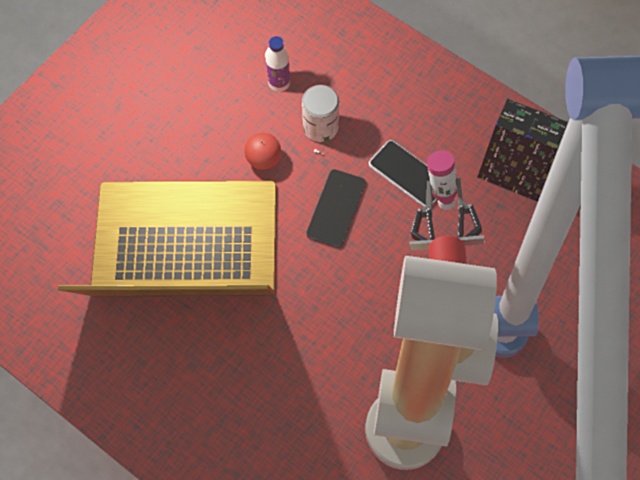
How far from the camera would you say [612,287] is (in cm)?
106.0

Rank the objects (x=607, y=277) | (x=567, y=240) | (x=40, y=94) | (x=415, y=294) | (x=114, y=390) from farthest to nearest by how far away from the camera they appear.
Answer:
(x=40, y=94) > (x=567, y=240) > (x=114, y=390) > (x=415, y=294) > (x=607, y=277)

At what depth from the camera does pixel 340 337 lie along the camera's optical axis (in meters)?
1.76

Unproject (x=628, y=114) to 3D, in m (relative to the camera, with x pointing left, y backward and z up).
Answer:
(-0.359, -1.073, 0.146)

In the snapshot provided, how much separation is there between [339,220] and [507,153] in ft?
1.16

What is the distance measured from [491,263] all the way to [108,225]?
2.500ft

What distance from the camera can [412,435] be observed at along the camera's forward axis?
1.47 m

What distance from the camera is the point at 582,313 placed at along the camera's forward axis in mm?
1080

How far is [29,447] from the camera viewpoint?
2.42 m

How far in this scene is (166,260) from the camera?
180.6 centimetres

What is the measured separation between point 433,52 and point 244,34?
0.41 m

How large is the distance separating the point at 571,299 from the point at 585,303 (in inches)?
28.99

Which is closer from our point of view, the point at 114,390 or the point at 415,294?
the point at 415,294

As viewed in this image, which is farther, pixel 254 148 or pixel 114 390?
pixel 254 148

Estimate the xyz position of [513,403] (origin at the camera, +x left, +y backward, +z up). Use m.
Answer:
(-0.359, -1.711, -0.303)

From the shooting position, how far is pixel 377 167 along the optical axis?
1887mm

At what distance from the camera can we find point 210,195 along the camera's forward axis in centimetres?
186.0
